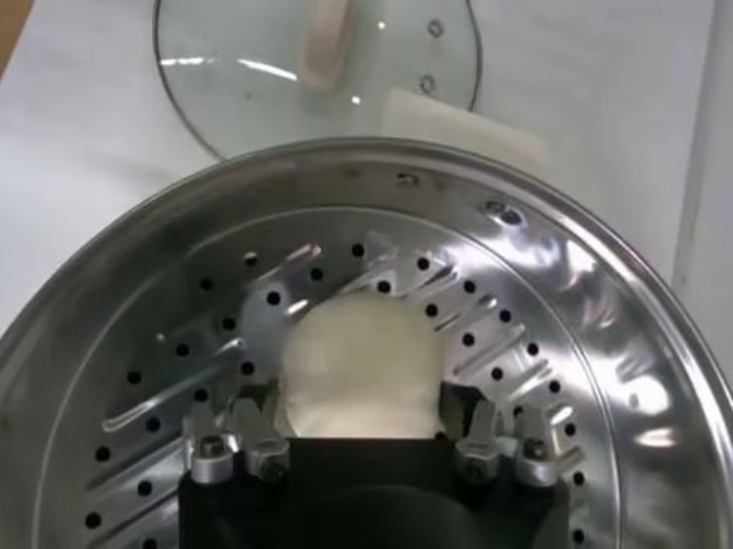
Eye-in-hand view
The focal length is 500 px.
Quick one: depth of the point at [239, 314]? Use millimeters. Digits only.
238
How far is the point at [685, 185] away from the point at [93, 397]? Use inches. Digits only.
21.3
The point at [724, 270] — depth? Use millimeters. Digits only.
485
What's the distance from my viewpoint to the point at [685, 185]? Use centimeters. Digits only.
50.3
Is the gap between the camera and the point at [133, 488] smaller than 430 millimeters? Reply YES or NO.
YES
